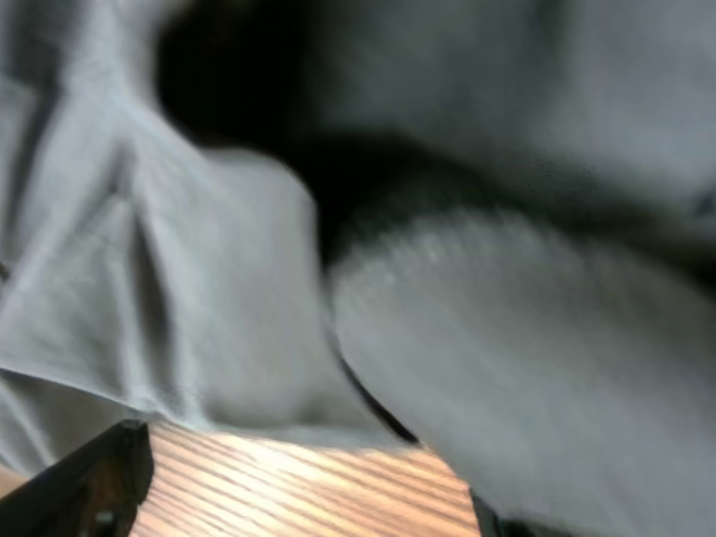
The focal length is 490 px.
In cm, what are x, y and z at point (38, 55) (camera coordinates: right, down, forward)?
(-8.7, -5.8, 12.3)

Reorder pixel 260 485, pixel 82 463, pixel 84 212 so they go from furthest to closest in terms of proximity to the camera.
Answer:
1. pixel 260 485
2. pixel 84 212
3. pixel 82 463

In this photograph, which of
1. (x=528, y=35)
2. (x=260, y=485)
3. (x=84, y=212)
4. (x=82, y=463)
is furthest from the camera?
(x=260, y=485)

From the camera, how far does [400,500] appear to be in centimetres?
14.5

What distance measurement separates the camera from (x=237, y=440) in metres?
0.16

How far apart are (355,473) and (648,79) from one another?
0.12 meters

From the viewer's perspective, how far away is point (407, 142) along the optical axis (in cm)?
10.1

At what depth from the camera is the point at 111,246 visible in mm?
107

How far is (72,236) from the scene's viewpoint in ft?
0.37

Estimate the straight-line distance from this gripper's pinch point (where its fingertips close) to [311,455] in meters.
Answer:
0.06

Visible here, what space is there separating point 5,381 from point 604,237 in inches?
5.71

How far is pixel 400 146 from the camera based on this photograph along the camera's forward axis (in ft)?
0.34

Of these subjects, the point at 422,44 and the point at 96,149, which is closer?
the point at 422,44

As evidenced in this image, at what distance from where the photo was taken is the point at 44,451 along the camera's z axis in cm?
12.7

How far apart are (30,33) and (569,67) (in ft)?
0.43

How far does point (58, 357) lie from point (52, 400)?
0.03 m

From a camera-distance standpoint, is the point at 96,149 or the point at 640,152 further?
the point at 96,149

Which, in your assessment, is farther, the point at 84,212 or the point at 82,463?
the point at 84,212

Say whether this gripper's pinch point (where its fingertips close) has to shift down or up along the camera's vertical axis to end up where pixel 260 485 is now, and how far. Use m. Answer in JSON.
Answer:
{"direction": "down", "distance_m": 0.042}

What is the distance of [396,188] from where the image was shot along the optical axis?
0.10m

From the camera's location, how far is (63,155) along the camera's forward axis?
0.430 ft

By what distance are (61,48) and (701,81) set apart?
142 millimetres

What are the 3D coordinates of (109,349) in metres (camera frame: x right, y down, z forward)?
(-0.057, 0.019, 0.106)

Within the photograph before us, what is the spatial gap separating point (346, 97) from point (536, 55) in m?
0.04

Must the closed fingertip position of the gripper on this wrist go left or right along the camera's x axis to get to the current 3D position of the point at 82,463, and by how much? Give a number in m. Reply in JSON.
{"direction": "left", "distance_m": 0.031}

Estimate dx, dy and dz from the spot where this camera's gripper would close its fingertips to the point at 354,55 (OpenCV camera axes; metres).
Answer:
(0.009, -0.077, 0.003)

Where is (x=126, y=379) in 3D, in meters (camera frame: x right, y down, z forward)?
(-0.053, 0.025, 0.105)
